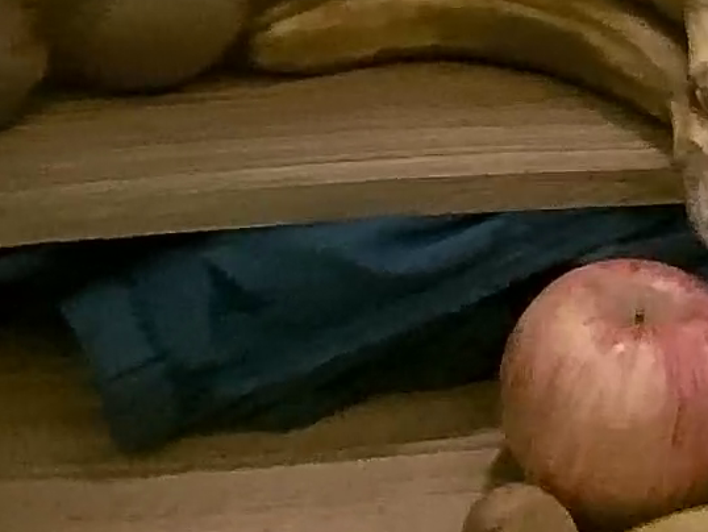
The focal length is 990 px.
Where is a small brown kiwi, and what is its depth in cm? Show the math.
Pixel: (142, 9)
Edge pixels: (42, 13), (249, 4)
Size in pixels = √((249 − 42)² + (13 − 4)²) = 207 px
Actual size ≈ 6.1 cm
Distance from the camera = focal length × actual size ÷ size in pixels = 990 × 6.1 ÷ 207 = 29.2 cm
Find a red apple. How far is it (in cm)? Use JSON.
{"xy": [625, 383], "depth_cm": 20.2}
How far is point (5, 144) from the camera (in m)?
0.270
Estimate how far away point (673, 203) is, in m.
0.253
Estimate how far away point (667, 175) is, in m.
0.247
